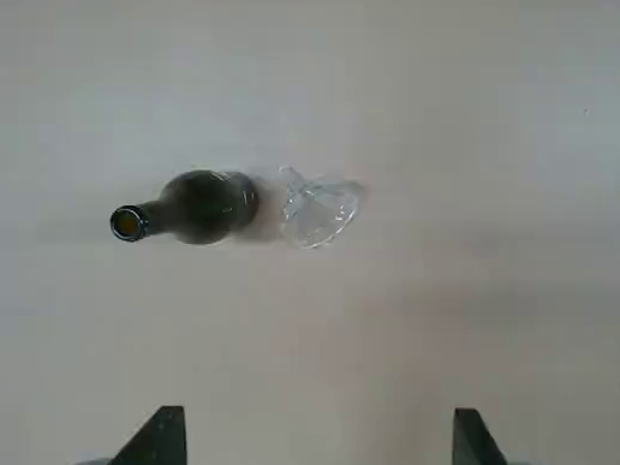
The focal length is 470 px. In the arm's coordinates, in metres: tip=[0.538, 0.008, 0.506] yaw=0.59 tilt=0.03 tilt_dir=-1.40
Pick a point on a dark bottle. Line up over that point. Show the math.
Dark bottle: pixel (204, 204)
Spot straight below the gripper: (352, 244)
Error right in the picture: about -0.153 m
Error up in the picture: about 0.061 m
Picture right, in the arm's axes = (cos(yaw), sin(yaw)) = (cos(0.59), sin(0.59)) = (0.831, 0.556)
Picture up, in the arm's axes = (-sin(yaw), cos(yaw)) = (-0.556, 0.831)
Move = error right * picture right + error up * picture up = -0.153 * (0.831, 0.556) + 0.061 * (-0.556, 0.831) = (-0.161, -0.034) m
Target = tip + move = (0.538, 0.008) + (-0.161, -0.034) = (0.377, -0.026) m
Length of the move = sqrt((-0.161)^2 + (-0.034)^2) = 0.165 m
Lined up before moving (within 0.02 m)? 0.165 >= 0.02, so no
